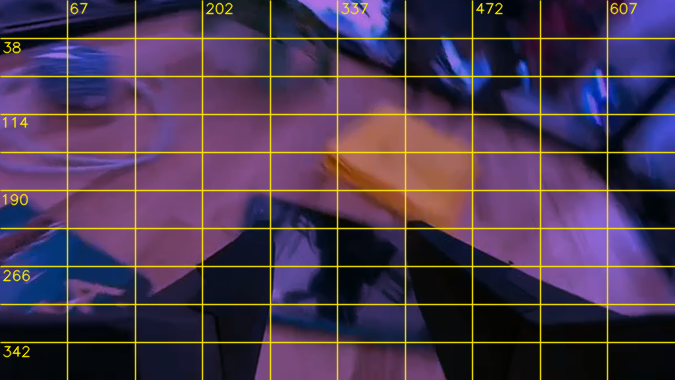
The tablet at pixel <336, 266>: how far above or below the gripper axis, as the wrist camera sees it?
0.110 meters down.
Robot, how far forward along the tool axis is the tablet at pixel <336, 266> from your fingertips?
~0.153 meters.
